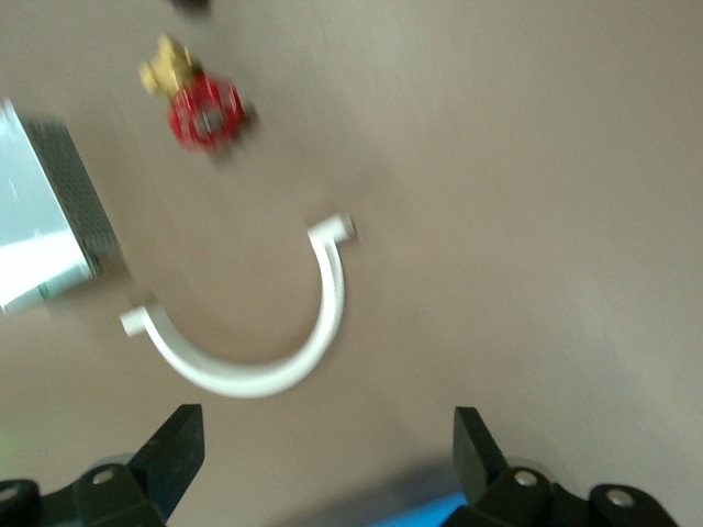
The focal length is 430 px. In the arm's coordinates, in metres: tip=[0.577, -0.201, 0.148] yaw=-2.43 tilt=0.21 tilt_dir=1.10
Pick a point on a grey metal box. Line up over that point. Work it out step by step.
Grey metal box: pixel (51, 232)
Where the gripper would land: (381, 318)
Offset right in the image ~ -0.242 m
Offset up in the image ~ 0.066 m
Image right, in the arm's axes = (cos(yaw), sin(yaw)) = (cos(-2.43), sin(-2.43)) = (-0.757, -0.653)
Image up, in the arm's axes = (-sin(yaw), cos(yaw)) = (0.653, -0.757)
Move = offset right * image right + offset up * image up = -0.242 * (-0.757, -0.653) + 0.066 * (0.653, -0.757) = (0.226, 0.108) m
New position = tip + move = (0.577, -0.201) + (0.226, 0.108) = (0.803, -0.093) m
Length of the move = sqrt(0.226**2 + 0.108**2) = 0.250 m
Lined up to begin with (within 0.02 m)? 0.250 >= 0.02, so no
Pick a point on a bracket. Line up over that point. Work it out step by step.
Bracket: pixel (259, 382)
Where the gripper would land: (381, 318)
Offset right in the image ~ -0.089 m
Offset up in the image ~ -0.047 m
Image right, in the arm's axes = (cos(yaw), sin(yaw)) = (cos(-2.43), sin(-2.43)) = (-0.757, -0.653)
Image up, in the arm's axes = (-sin(yaw), cos(yaw)) = (0.653, -0.757)
Move = offset right * image right + offset up * image up = -0.089 * (-0.757, -0.653) + (-0.047) * (0.653, -0.757) = (0.037, 0.094) m
New position = tip + move = (0.577, -0.201) + (0.037, 0.094) = (0.614, -0.107) m
Length of the move = sqrt(0.037**2 + 0.094**2) = 0.101 m
Lined up to begin with (within 0.02 m)? 0.101 >= 0.02, so no
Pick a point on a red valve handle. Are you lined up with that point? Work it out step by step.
Red valve handle: pixel (203, 111)
Where the gripper would land: (381, 318)
Offset right in the image ~ -0.108 m
Offset up in the image ~ 0.144 m
Image right, in the arm's axes = (cos(yaw), sin(yaw)) = (cos(-2.43), sin(-2.43)) = (-0.757, -0.653)
Image up, in the arm's axes = (-sin(yaw), cos(yaw)) = (0.653, -0.757)
Move = offset right * image right + offset up * image up = -0.108 * (-0.757, -0.653) + 0.144 * (0.653, -0.757) = (0.176, -0.038) m
New position = tip + move = (0.577, -0.201) + (0.176, -0.038) = (0.753, -0.239) m
Length of the move = sqrt(0.176**2 + (-0.038)**2) = 0.180 m
Lined up (within 0.02 m)? 0.180 >= 0.02, so no
